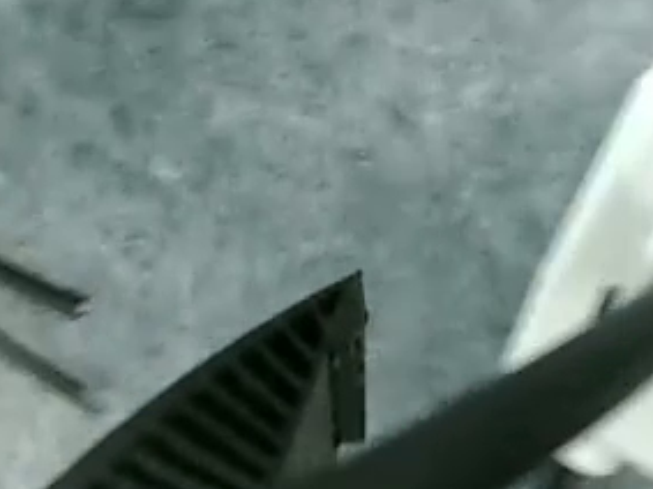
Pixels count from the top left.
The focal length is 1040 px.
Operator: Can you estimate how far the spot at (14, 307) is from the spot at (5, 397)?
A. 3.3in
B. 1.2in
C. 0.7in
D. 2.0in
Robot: C
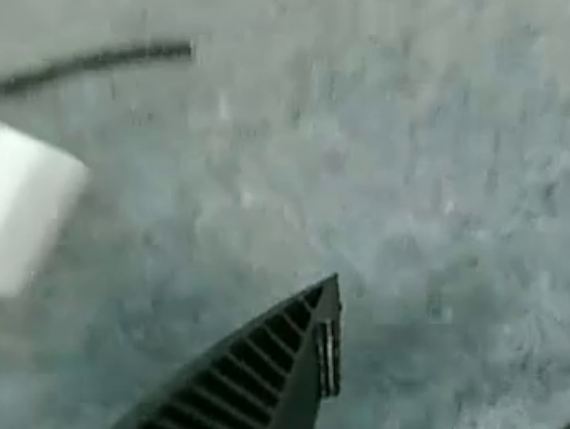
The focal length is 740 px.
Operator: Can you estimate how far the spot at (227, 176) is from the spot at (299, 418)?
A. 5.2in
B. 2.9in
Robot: A
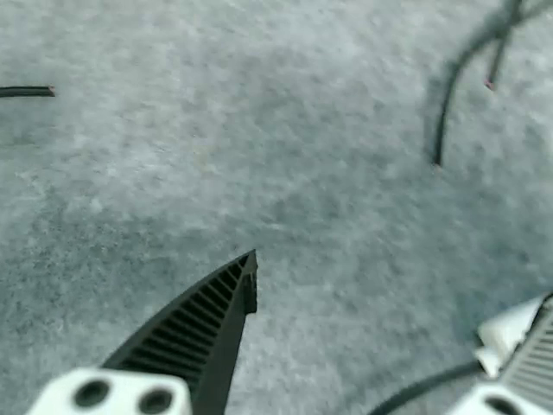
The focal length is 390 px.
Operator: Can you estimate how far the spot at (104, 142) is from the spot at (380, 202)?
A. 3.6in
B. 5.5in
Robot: B
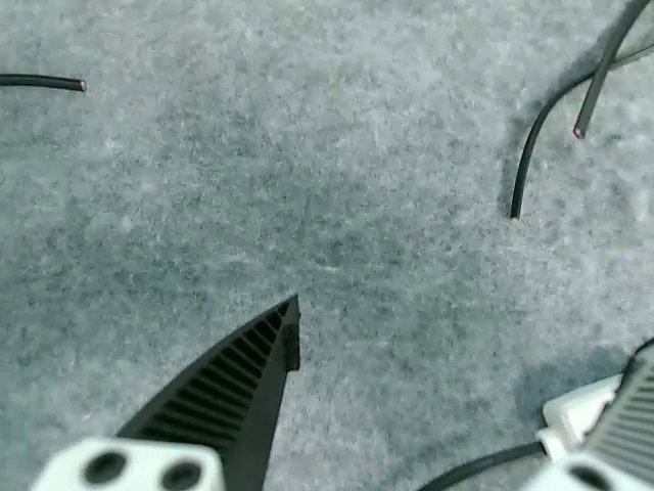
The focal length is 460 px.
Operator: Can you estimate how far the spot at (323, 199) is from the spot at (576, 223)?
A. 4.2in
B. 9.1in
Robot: A
